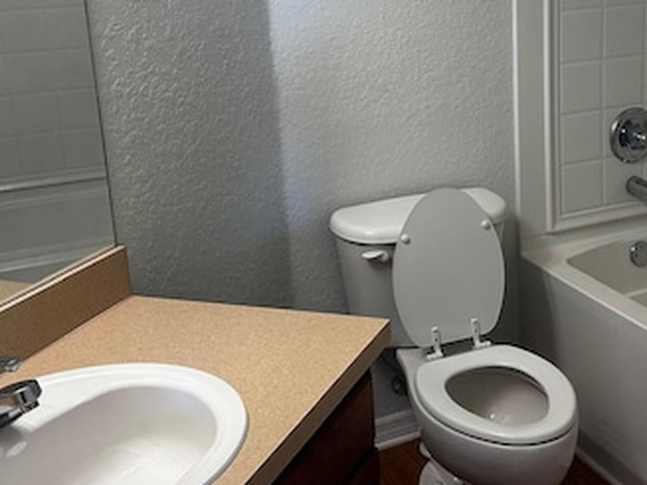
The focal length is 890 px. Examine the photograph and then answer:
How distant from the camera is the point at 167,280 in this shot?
2.04 m

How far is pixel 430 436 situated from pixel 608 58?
47.0 inches

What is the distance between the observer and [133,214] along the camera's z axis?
1.93 metres

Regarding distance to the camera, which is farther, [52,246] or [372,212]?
[372,212]

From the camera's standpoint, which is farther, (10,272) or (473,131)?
(473,131)

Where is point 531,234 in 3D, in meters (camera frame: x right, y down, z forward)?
(0.61, -0.02, 2.55)

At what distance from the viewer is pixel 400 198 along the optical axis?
232 centimetres

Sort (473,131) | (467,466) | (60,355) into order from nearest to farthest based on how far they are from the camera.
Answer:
(60,355)
(467,466)
(473,131)

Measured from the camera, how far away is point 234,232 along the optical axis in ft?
7.10

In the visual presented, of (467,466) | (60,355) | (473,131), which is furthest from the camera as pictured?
(473,131)

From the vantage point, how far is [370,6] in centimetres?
219

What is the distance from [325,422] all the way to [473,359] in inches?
34.9

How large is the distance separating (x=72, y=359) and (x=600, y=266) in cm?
160

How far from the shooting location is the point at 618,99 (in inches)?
98.2

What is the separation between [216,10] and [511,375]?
3.67ft

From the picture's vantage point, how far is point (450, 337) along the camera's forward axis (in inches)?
88.2

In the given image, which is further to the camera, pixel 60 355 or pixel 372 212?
pixel 372 212

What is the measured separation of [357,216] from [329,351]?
828mm

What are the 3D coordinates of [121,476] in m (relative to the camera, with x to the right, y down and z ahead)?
(-0.29, 0.34, 1.39)

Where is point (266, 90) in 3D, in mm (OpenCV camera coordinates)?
(-136, -366, 2146)

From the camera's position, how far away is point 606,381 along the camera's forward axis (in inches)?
88.9

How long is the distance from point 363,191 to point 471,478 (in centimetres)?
77

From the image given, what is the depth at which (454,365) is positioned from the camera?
84.3 inches
